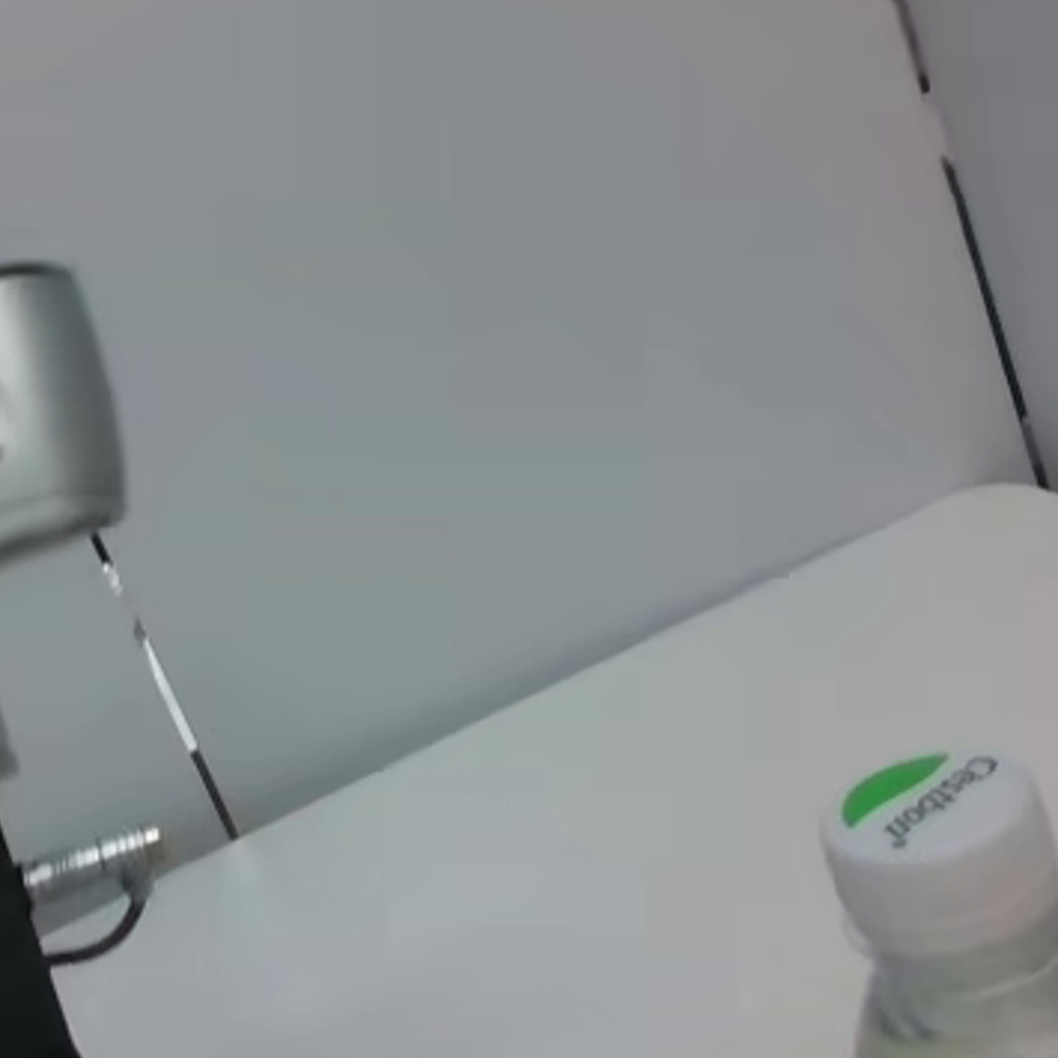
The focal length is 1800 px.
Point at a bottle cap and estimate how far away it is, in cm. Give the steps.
Pixel: (940, 847)
Edge pixels: (839, 886), (1047, 822)
Apparent span = √((1047 − 839)² + (886 − 822)²) = 218 px
Actual span ≈ 3.1 cm
Depth = focal length × actual span ÷ apparent span = 1800 × 3.1 ÷ 218 = 25.6 cm
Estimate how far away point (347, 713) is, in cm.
81.1
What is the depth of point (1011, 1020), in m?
0.27
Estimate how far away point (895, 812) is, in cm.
27.3
